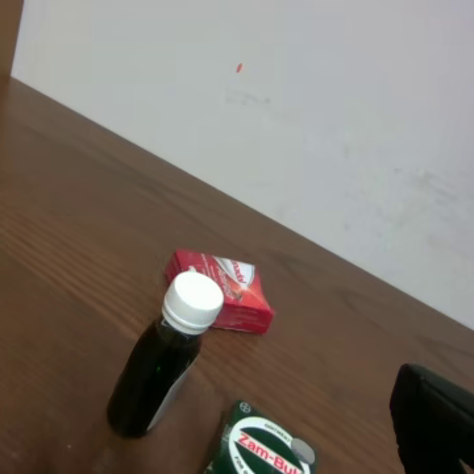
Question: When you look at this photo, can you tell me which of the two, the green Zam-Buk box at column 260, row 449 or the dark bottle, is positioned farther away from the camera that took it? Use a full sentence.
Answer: In terms of distance to the camera, between the green Zam-Buk box at column 260, row 449 and the dark bottle the larger belongs to the green Zam-Buk box.

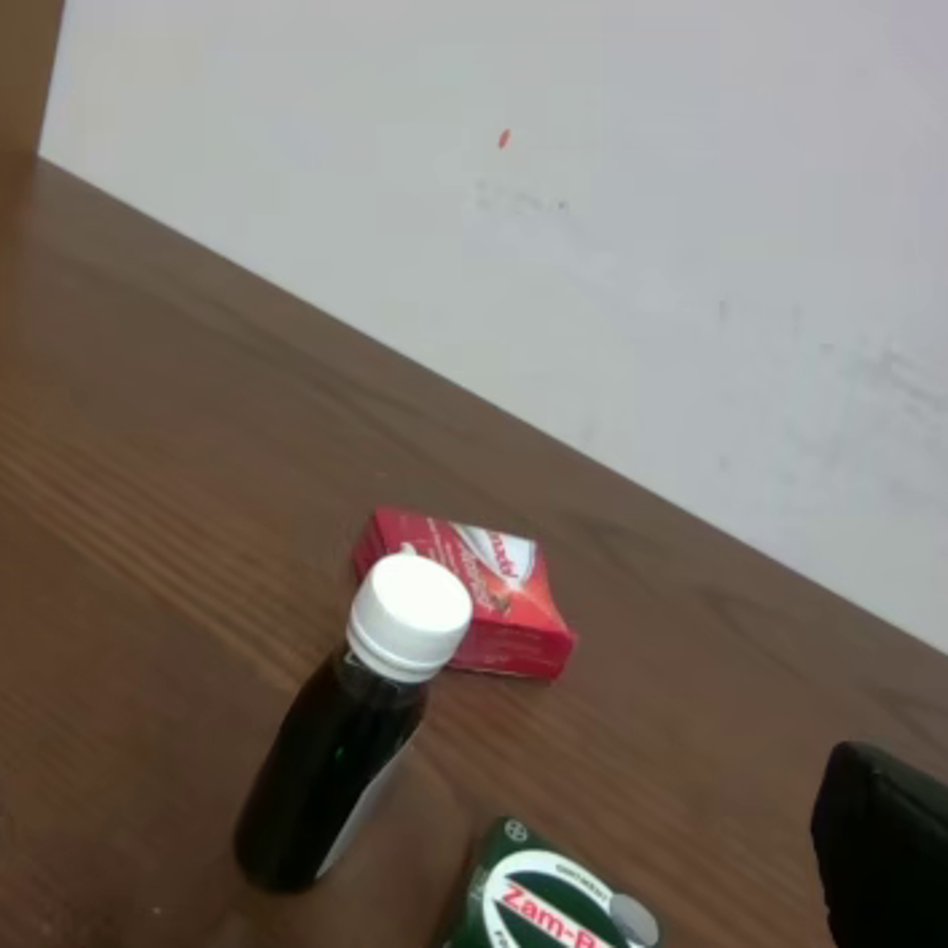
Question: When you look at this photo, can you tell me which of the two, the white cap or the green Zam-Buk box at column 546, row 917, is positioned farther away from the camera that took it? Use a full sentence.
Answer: In terms of distance to the camera, between the white cap and the green Zam-Buk box at column 546, row 917 the larger belongs to the green Zam-Buk box.

